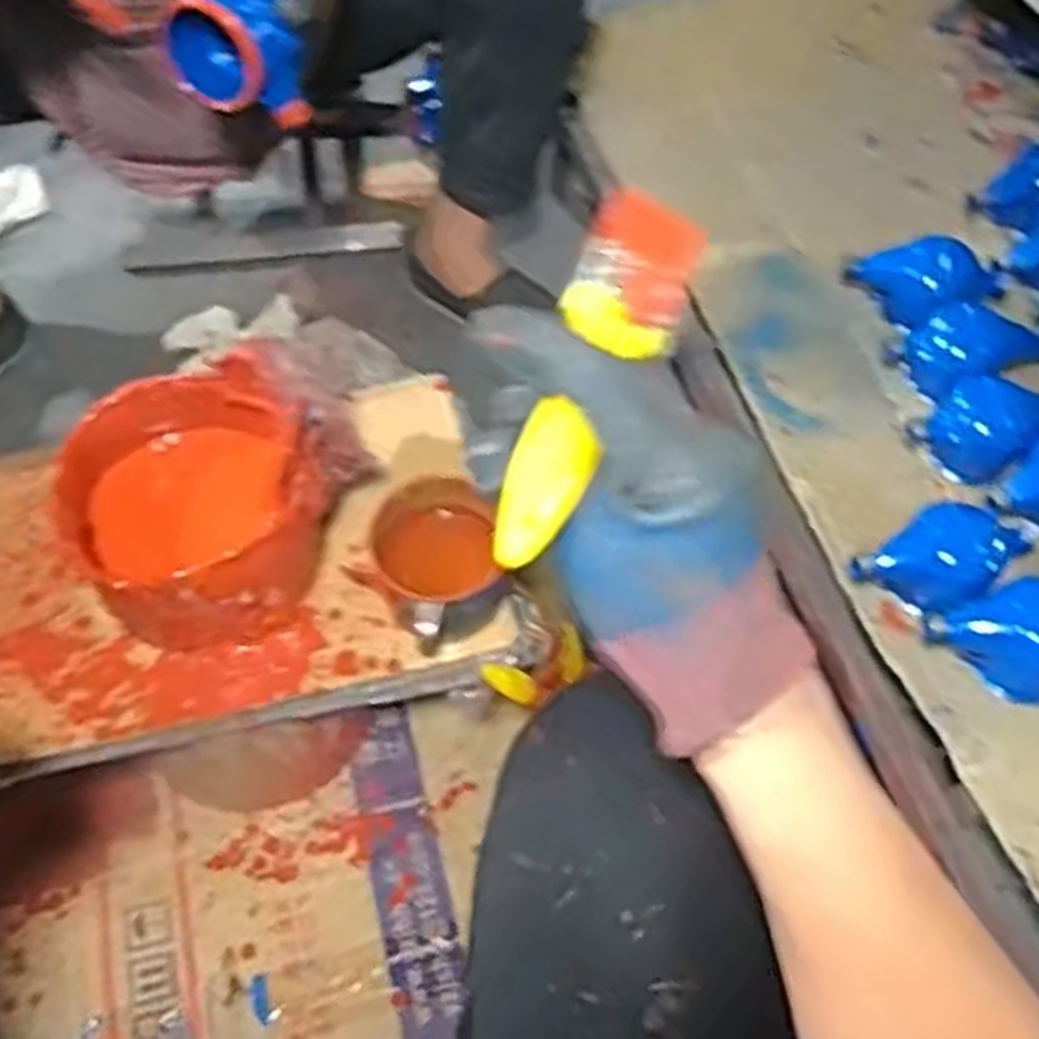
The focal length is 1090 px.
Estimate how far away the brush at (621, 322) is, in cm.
36.2
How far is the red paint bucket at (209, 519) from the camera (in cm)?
75.8
